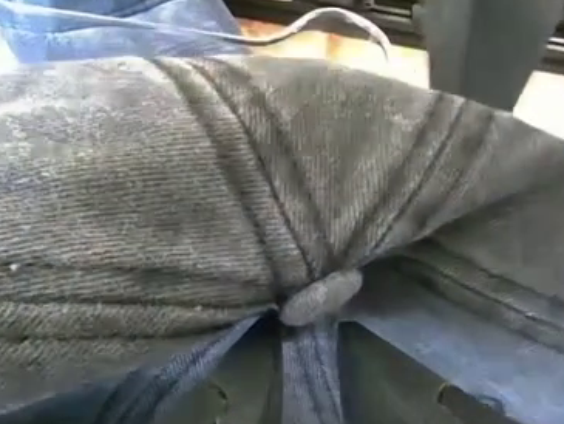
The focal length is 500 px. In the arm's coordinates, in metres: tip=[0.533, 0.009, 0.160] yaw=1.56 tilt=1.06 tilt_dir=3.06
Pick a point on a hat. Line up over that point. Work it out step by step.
Hat: pixel (234, 217)
Where the gripper would land: (316, 340)
Offset right in the picture ≈ -0.020 m
Offset up in the picture ≈ 0.008 m
Picture right, in the arm's axes = (cos(yaw), sin(yaw)) = (cos(1.56), sin(1.56)) = (0.011, 1.000)
Picture up, in the arm's axes = (-sin(yaw), cos(yaw)) = (-1.000, 0.011)
Move = offset right · picture right + offset up · picture up = -0.020 · (0.011, 1.000) + 0.008 · (-1.000, 0.011) = (-0.008, -0.020) m
New position = tip + move = (0.533, 0.009) + (-0.008, -0.020) = (0.525, -0.011) m
Distance to move = √((-0.008)² + (-0.020)²) = 0.022 m
Already lined up (within 0.02 m)? 0.022 ≥ 0.02, so no
